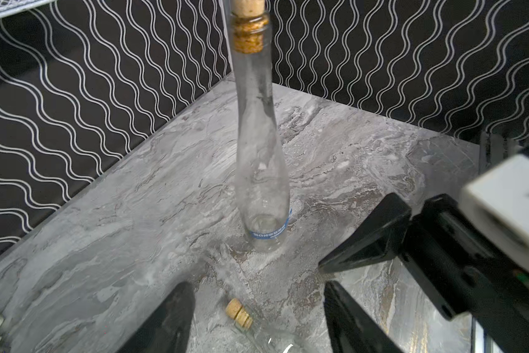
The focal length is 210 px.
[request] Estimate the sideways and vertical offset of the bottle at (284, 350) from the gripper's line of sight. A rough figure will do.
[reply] 0.03 m right / 0.24 m down
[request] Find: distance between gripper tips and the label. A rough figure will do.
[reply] approximately 0.21 m
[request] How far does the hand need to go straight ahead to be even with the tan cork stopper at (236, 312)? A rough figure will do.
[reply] approximately 0.12 m
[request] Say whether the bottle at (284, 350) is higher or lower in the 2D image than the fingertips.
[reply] lower
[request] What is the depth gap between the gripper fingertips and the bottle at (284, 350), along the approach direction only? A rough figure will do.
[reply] approximately 0.09 m
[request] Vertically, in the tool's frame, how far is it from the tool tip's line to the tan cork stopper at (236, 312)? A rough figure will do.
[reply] 0.21 m down
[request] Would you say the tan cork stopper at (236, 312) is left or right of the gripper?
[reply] left
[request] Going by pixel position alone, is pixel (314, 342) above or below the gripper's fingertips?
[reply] below
